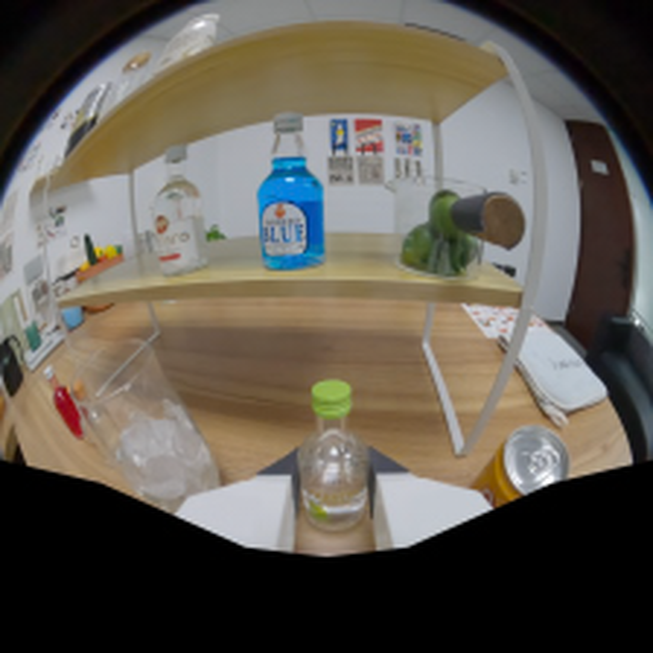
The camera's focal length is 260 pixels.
Along the camera's viewing axis, the blue bottle at (x=292, y=196) is 123 millimeters out.
Along the camera's viewing axis, the spot at (x=173, y=415) is 113 millimeters out.
Along the camera's viewing axis, the dark bottle at (x=488, y=220) is 66 millimeters out.
Along the camera's viewing axis, the white-framed shelf at (x=292, y=278) is 129 millimeters out.
Along the camera's viewing axis, the jar at (x=444, y=225) is 111 millimeters out.
Along the camera's viewing axis, the wooden table at (x=278, y=371) is 318 millimeters out.
From the lens, the spot at (x=412, y=243) is about 128 millimeters away.
